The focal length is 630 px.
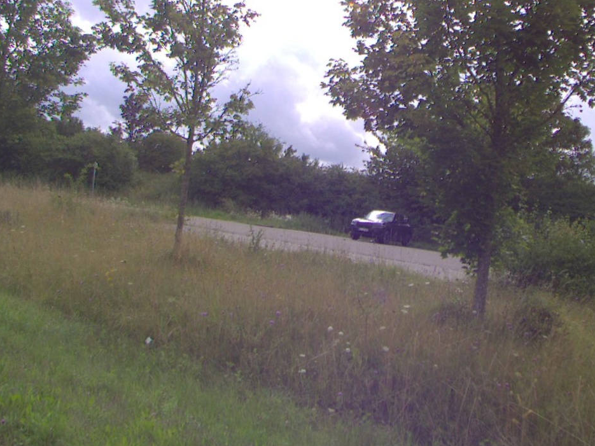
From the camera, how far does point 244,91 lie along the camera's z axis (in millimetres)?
12513

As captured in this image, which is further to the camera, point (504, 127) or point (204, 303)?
point (504, 127)

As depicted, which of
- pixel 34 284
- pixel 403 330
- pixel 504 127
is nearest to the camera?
pixel 403 330

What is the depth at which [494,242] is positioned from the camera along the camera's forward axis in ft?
28.0

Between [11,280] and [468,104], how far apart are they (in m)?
7.07

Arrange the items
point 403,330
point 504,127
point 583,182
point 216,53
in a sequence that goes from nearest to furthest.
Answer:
point 403,330 < point 504,127 < point 216,53 < point 583,182

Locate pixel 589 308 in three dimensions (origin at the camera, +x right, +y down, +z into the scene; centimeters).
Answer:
(519, 147, 1076)

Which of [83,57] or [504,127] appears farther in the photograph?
[83,57]

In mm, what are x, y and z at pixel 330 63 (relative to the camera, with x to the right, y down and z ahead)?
(460, -2070, 8424)

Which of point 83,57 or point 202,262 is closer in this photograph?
point 202,262

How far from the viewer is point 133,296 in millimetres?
8494

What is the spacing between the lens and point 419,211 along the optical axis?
38570 mm

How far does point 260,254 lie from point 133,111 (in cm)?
4272

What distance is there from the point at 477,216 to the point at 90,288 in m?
5.43

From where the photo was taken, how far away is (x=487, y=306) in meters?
8.55

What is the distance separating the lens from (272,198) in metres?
41.0

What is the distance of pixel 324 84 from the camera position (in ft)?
26.8

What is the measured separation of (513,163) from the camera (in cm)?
770

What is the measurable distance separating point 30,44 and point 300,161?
26290 mm

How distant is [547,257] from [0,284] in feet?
31.1

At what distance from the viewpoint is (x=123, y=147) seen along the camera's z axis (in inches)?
1747

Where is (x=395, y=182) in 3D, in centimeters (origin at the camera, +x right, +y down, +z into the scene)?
(600, -241, 3784)

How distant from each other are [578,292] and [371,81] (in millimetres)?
6606
